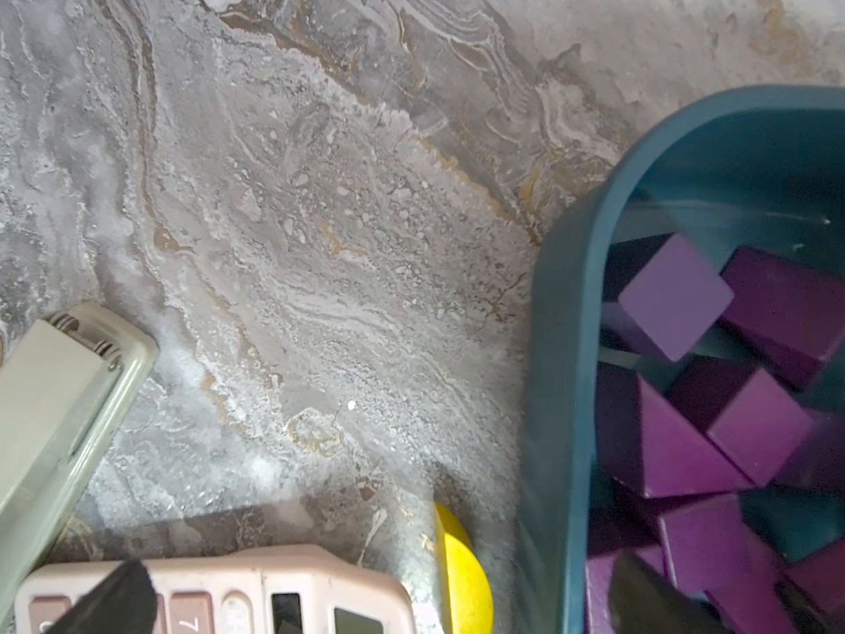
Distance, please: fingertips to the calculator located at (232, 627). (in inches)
~3.5 inches
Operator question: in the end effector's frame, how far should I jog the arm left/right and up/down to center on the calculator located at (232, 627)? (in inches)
left by 2.0 inches and down by 2.7 inches
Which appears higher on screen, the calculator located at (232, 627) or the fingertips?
the fingertips
